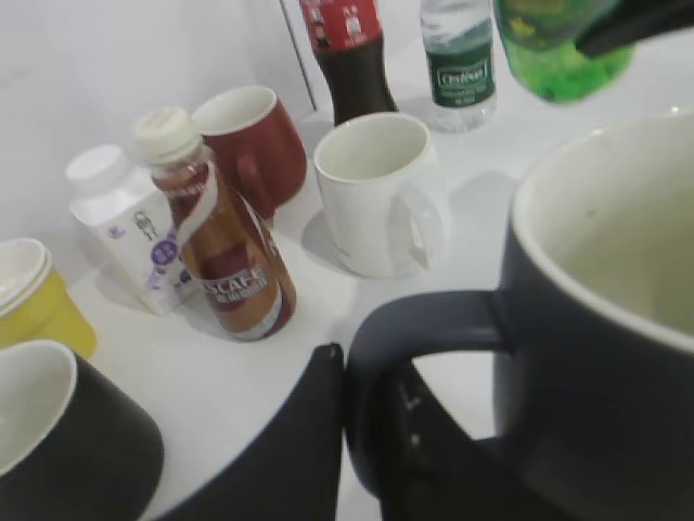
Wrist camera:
Distance to the spot at <171, 262> exceeds distance to the spot at <178, 411> by how much (inches)? Answer in a sentence.
Depth difference is 2.2 inches.
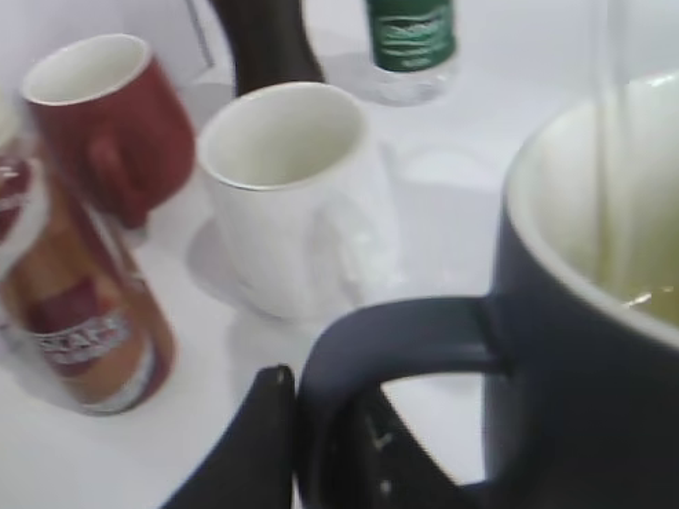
Distance to the spot at <186, 72> exceeds distance to the spot at <391, 230> by how much (inches)? Answer in a sentence.
Depth difference is 8.7 inches.
